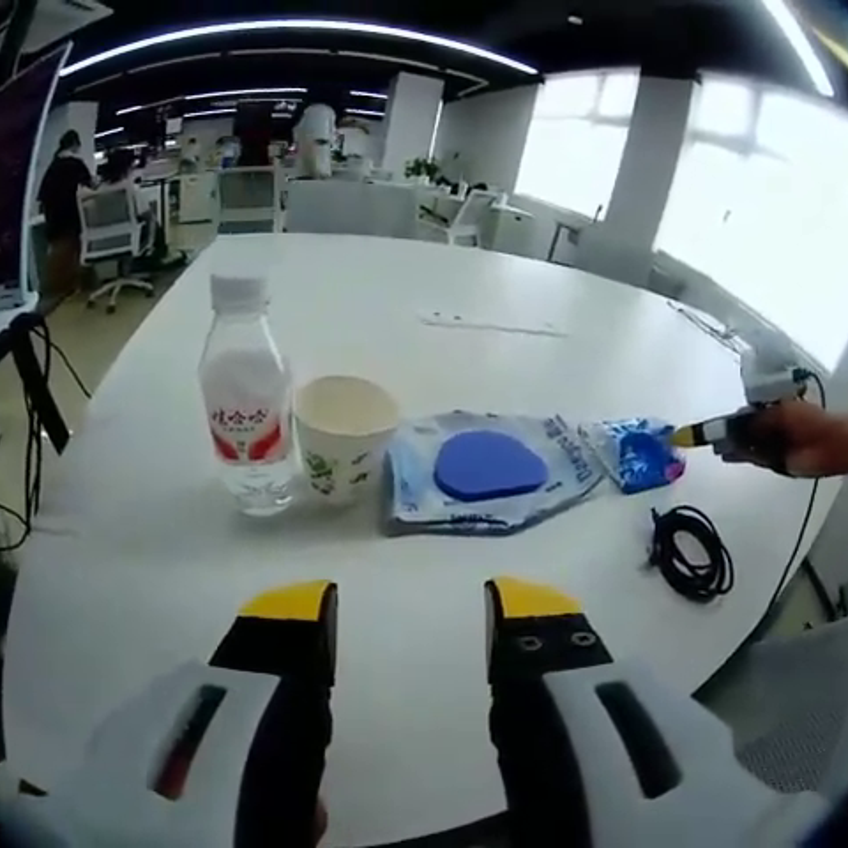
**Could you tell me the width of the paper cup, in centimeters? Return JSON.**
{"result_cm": 6.0}

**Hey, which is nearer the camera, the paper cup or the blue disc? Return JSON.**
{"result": "paper cup"}

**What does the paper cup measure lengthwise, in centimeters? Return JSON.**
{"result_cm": 9.1}

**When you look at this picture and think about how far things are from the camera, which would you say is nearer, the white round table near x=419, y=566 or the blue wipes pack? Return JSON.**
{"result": "white round table"}

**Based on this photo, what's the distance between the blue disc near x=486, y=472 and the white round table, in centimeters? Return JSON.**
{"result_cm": 10.7}

